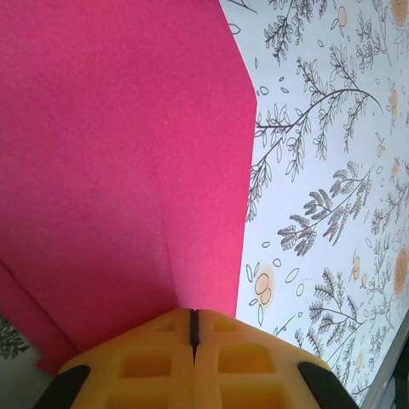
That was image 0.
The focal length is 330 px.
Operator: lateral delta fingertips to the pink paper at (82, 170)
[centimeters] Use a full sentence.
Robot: The lateral move that lines the hand up with the pink paper at (82, 170) is 2.4cm left.
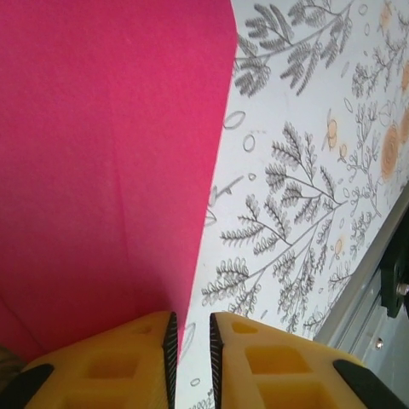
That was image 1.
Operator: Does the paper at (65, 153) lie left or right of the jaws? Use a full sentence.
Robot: Aligning the TCP with the paper at (65, 153) requires a shift to the left.
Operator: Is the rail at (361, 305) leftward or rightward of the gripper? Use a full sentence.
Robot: The lateral correction needed for the rail at (361, 305) is to the right.
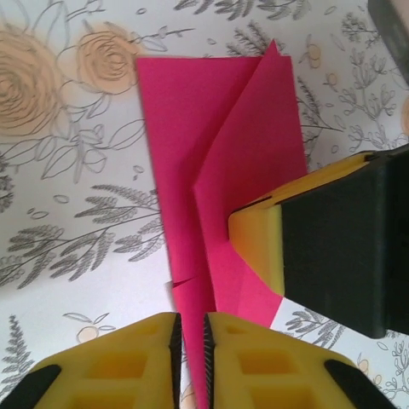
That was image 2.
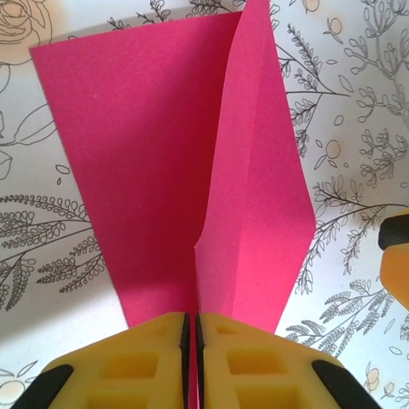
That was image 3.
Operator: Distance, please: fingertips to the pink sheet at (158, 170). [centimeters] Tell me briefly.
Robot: Distance from the fingertips to the pink sheet at (158, 170): 5.4cm.
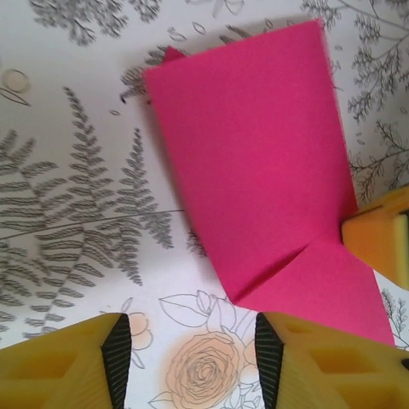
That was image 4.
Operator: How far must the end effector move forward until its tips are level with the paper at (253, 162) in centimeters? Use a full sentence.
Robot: In the gripper's forward direction, the gap from the tips to the paper at (253, 162) measures 7.0cm.
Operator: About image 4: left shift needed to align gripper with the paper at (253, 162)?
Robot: No.
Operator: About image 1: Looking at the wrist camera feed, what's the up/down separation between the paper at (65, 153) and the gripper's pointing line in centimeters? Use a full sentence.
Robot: In the wrist camera image, the vertical offset of the paper at (65, 153) from the gripper's pointing line is 5.2cm up.
